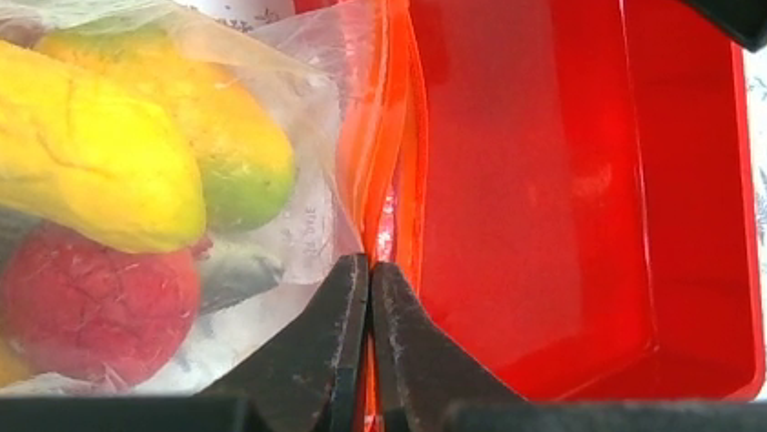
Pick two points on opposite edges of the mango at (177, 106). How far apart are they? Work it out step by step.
True span ≈ 9.0 cm
Edge pixels: (105, 33), (279, 209)
Apparent span = √((279 - 105)² + (209 - 33)²) = 247 px
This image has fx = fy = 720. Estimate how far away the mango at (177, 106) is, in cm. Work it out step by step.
Distance from the camera = focal length × true span / apparent span = 720 × 9.0 / 247 = 26.2 cm
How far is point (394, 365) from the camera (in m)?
0.088
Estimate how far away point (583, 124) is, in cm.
48.4
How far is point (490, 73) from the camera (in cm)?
43.8
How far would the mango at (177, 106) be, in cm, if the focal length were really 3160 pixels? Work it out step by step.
Distance from the camera = focal length × true span / apparent span = 3160 × 9.0 / 247 = 115.1 cm
